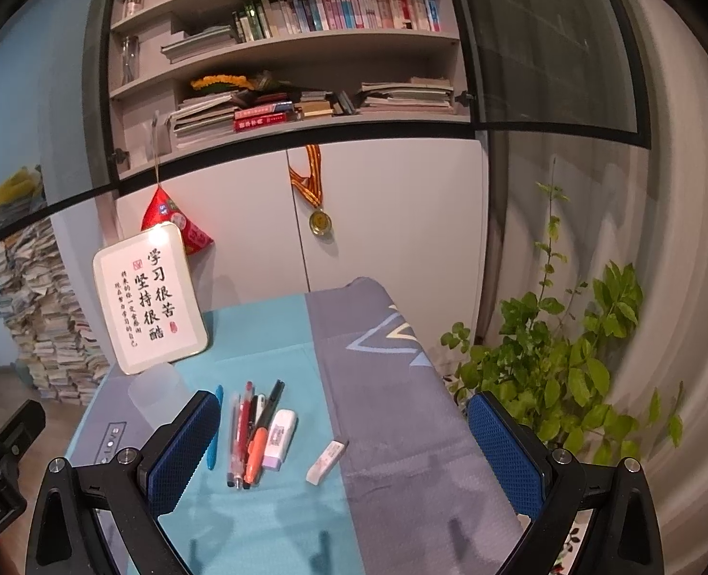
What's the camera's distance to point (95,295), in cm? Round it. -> 64cm.
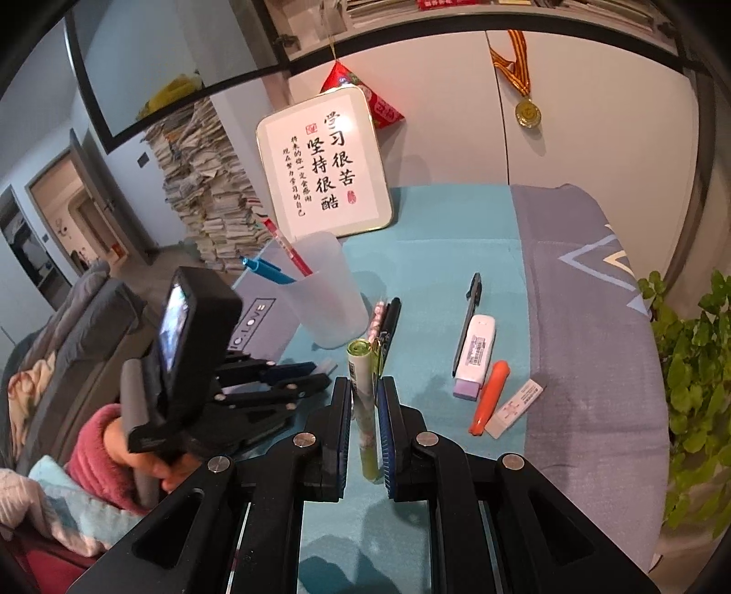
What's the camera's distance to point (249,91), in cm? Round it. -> 54cm.
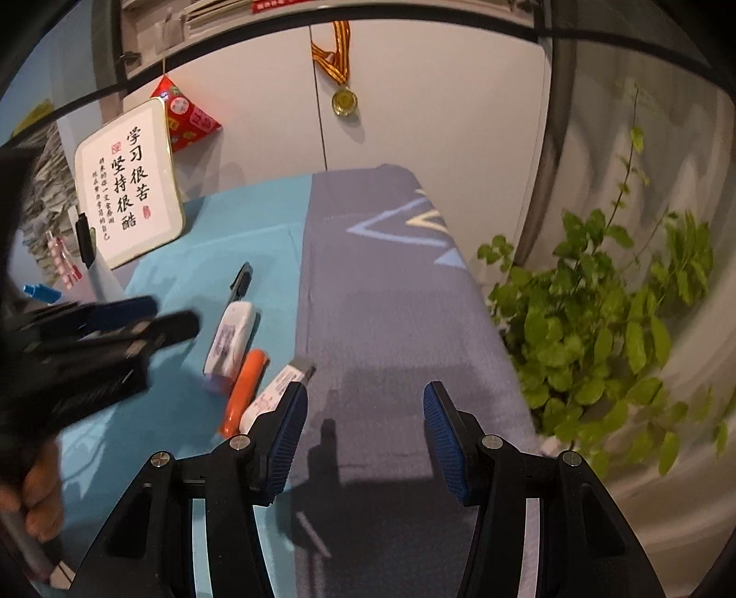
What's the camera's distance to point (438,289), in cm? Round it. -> 23cm.
